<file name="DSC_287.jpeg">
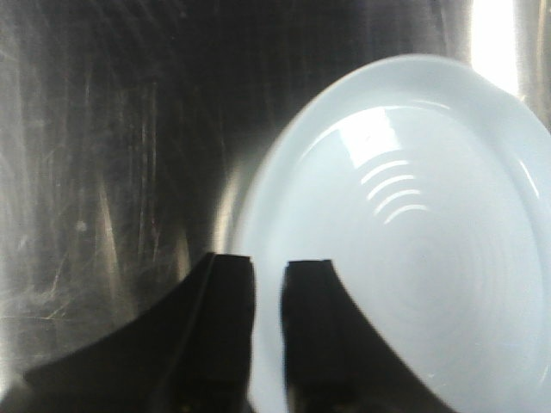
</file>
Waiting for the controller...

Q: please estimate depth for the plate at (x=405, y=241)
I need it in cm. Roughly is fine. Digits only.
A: 18
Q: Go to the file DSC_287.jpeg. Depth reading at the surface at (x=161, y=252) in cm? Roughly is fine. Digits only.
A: 16
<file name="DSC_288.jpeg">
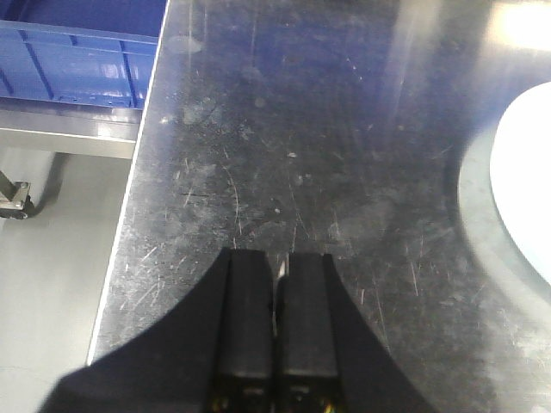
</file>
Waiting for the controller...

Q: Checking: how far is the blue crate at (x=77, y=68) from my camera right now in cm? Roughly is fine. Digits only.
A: 65
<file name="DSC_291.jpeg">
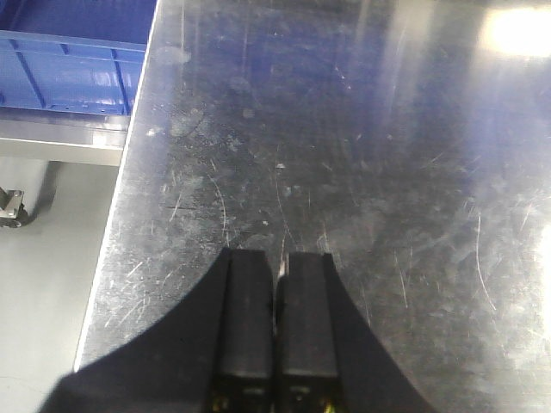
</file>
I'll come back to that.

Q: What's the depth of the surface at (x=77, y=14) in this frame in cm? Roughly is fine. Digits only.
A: 83
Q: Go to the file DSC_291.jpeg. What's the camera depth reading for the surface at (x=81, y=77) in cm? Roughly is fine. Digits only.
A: 65
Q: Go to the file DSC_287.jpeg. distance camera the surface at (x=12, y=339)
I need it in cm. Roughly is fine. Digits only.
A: 14
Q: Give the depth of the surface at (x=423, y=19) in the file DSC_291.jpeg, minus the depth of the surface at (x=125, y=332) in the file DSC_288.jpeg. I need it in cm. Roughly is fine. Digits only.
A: 14
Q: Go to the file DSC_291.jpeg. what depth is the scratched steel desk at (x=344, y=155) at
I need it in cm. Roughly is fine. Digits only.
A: 28
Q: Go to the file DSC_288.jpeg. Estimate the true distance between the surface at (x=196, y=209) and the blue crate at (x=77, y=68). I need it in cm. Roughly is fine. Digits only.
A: 50
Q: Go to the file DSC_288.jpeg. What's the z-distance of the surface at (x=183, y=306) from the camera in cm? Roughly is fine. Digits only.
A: 9
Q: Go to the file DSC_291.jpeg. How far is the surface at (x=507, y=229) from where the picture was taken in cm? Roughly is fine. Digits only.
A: 27
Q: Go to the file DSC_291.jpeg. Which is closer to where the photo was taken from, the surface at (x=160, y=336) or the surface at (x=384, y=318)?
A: surface at (x=160, y=336)
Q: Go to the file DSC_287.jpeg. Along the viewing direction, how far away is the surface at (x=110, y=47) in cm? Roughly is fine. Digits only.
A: 17
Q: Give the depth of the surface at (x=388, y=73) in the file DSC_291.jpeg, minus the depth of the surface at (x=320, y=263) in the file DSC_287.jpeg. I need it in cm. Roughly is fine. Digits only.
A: 22
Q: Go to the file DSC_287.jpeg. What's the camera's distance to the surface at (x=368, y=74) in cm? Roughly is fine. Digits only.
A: 18
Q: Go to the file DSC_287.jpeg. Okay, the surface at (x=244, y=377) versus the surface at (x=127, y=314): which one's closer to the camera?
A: surface at (x=244, y=377)
